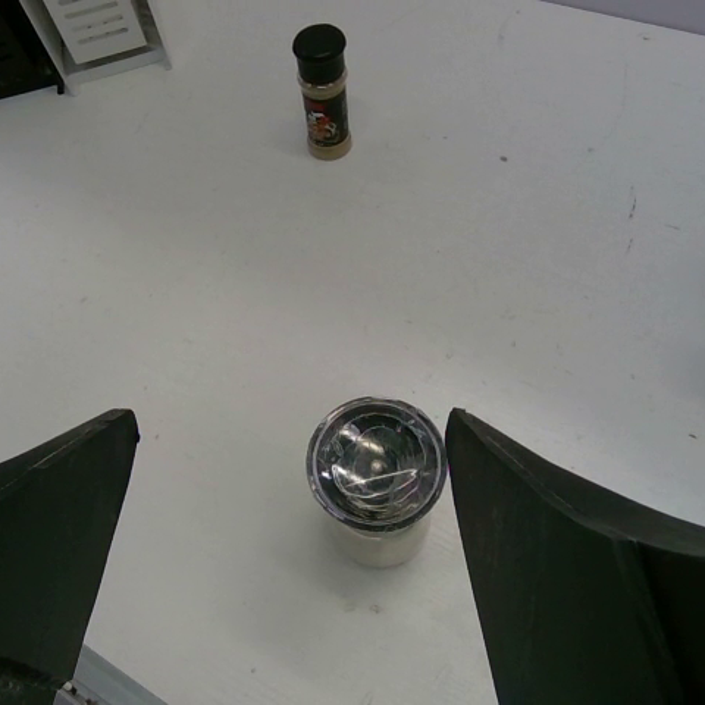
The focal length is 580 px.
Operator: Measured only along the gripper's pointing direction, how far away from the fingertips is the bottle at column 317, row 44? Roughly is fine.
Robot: 37 centimeters
